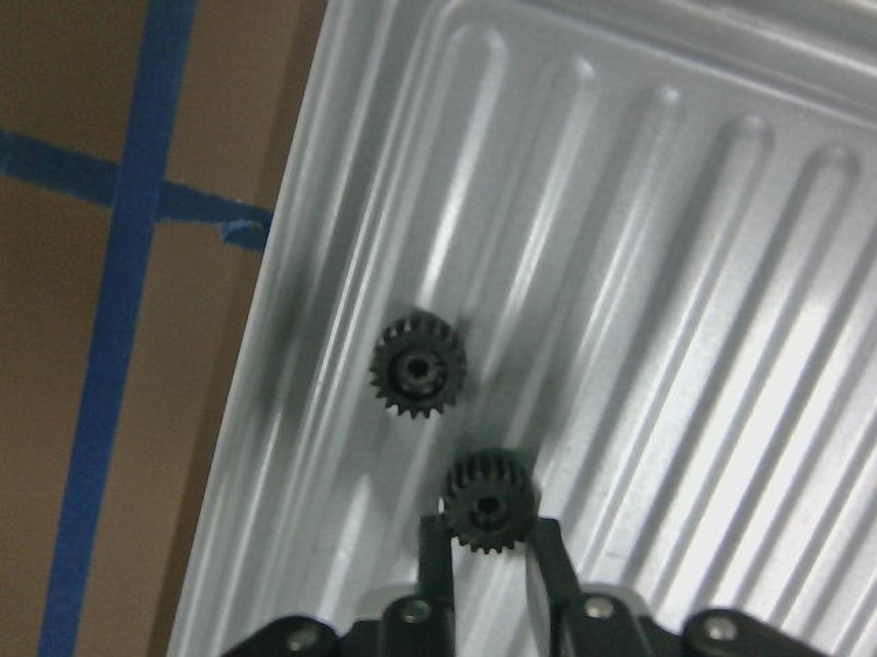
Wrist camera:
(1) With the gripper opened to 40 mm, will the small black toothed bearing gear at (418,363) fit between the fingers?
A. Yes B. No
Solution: A
